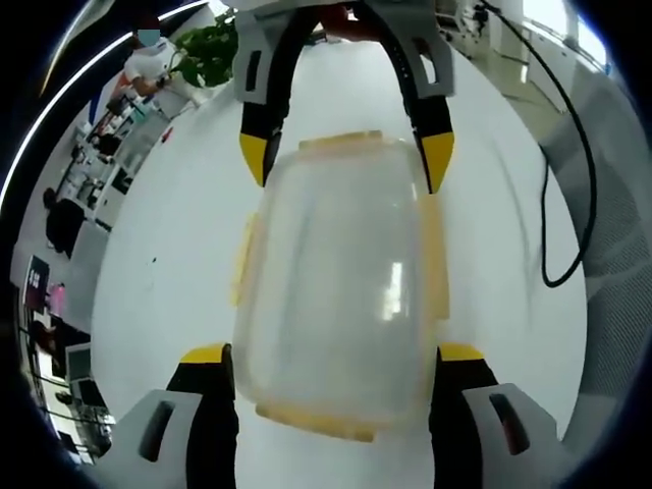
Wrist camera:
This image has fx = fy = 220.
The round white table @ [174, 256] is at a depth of 26.2 centimetres.
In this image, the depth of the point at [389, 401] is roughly 10.1 centimetres.
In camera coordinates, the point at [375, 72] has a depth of 30.0 centimetres.
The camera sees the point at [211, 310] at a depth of 20.5 centimetres.
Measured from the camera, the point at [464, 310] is 13.7 centimetres away.
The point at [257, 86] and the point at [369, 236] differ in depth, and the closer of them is the point at [257, 86].
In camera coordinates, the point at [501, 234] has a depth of 14.6 centimetres.
